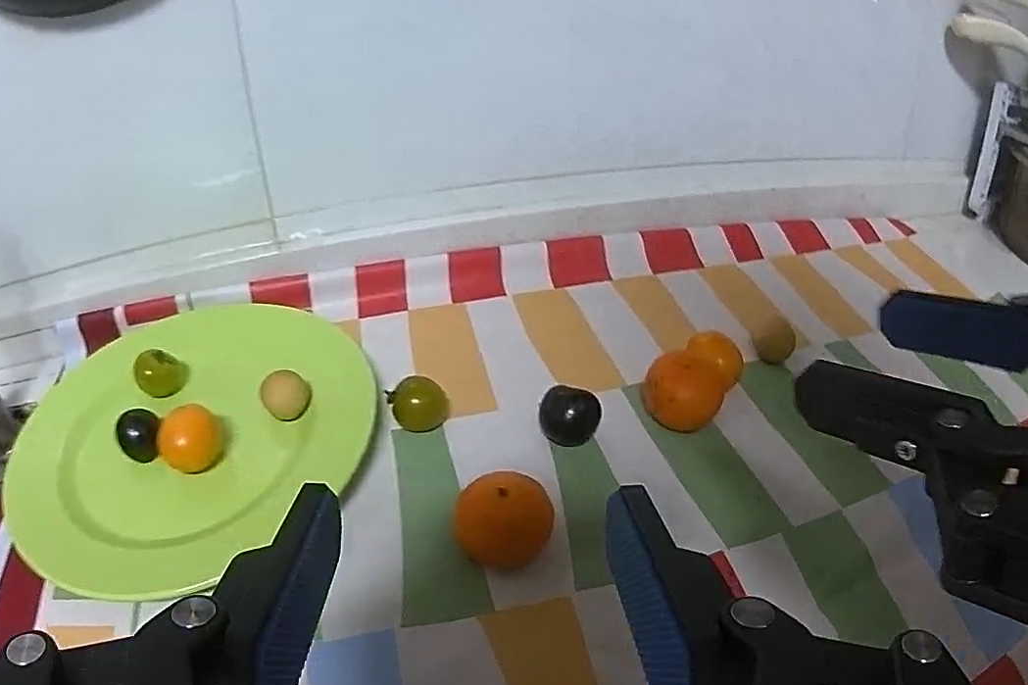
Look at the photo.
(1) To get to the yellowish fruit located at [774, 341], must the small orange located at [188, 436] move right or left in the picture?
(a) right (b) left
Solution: a
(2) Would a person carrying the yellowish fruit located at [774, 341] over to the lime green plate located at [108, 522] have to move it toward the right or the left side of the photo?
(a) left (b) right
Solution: a
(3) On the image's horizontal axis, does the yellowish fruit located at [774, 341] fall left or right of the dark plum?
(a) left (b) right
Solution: b
